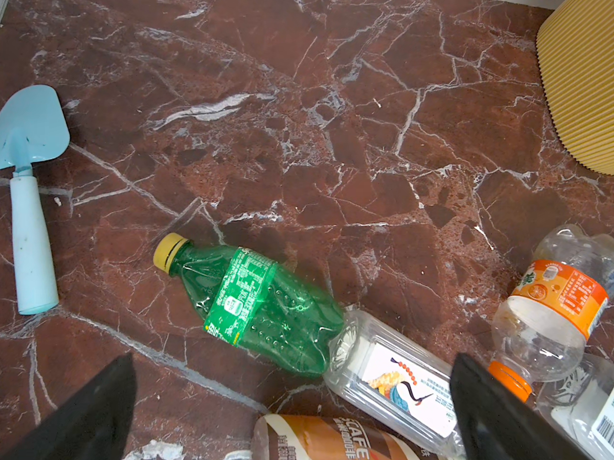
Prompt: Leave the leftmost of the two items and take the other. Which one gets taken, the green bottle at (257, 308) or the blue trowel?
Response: the green bottle

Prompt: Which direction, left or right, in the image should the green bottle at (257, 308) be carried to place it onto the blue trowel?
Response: left

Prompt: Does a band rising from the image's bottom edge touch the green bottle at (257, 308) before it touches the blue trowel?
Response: yes

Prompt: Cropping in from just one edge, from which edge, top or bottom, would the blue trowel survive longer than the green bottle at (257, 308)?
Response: bottom

